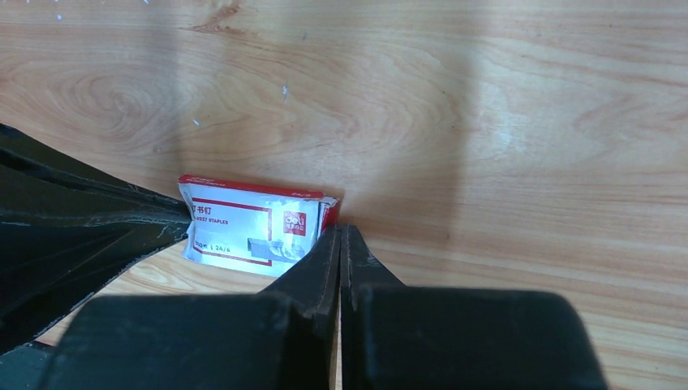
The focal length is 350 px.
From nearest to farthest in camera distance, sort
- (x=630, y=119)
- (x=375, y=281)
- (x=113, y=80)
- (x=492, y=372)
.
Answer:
(x=492, y=372), (x=375, y=281), (x=630, y=119), (x=113, y=80)

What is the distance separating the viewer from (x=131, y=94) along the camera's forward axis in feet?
0.529

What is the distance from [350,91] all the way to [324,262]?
69mm

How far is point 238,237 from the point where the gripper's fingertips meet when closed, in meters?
0.039

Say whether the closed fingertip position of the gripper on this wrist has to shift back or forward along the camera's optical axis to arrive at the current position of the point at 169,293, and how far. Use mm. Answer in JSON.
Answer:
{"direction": "forward", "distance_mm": 41}

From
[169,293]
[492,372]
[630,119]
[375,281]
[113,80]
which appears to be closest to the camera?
[492,372]

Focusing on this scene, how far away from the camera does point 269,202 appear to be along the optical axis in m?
0.145

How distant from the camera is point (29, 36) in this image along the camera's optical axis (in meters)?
0.167

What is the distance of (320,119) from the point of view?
141 millimetres

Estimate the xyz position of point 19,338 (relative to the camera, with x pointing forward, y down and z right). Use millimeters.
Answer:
(116, 48, -108)

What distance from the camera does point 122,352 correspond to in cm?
3.1

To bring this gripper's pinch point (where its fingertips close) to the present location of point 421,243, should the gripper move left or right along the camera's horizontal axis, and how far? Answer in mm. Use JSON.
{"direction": "right", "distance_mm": 40}

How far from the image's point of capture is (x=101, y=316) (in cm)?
3.3

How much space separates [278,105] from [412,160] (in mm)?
59

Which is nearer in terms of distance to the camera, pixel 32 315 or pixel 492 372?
pixel 492 372

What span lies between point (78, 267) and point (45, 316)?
0.063 ft

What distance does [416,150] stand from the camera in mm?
135

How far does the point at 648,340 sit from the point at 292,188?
0.152m

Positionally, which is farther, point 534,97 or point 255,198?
point 255,198

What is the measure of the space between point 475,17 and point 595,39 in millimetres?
38

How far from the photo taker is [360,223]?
150 mm

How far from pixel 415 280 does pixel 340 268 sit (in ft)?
0.216

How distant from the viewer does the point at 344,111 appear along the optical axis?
0.138 metres

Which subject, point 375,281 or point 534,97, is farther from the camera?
point 534,97

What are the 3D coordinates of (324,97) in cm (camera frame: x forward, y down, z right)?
(13.8, -3.8, -0.7)

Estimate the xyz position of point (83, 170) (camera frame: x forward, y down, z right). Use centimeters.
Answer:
(11.8, -0.8, -8.8)

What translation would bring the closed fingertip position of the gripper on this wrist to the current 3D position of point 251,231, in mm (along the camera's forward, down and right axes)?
(0, -1, -33)
